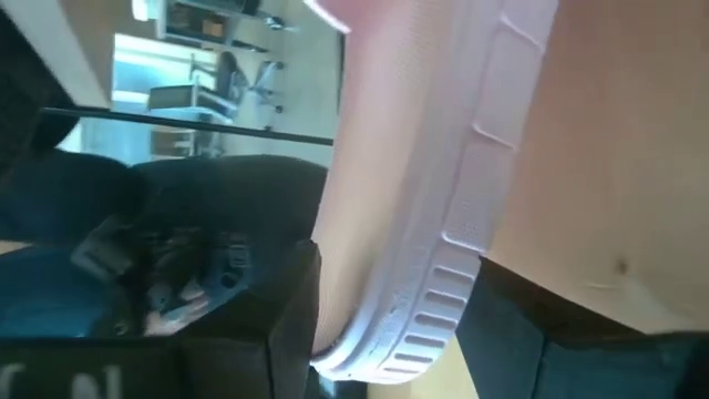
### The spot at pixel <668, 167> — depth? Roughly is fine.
around 3 inches

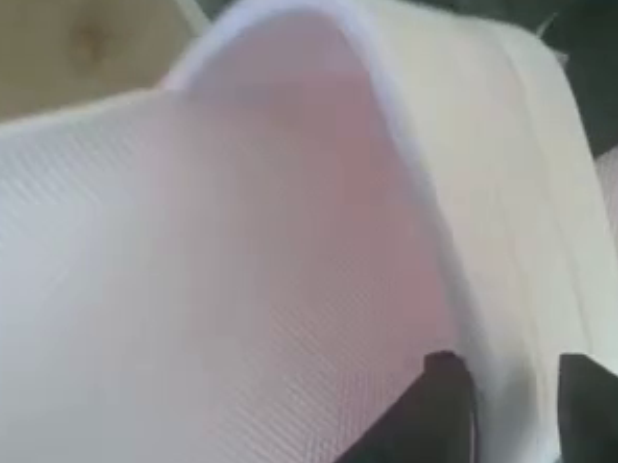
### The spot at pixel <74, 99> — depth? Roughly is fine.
around 17 inches

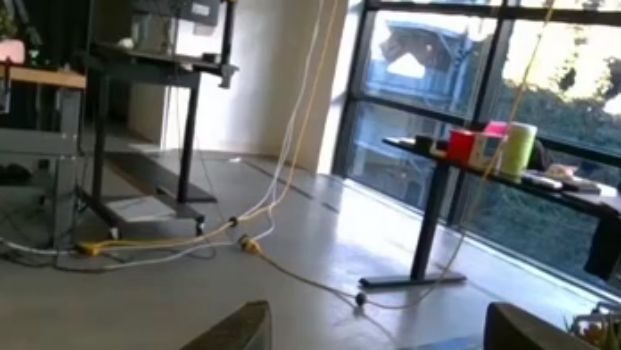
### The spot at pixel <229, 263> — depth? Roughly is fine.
around 110 inches

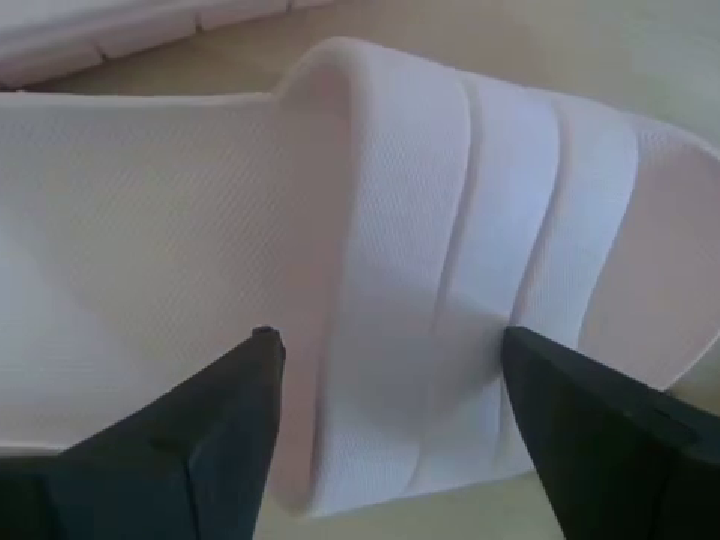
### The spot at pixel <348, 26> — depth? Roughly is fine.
around 5 inches

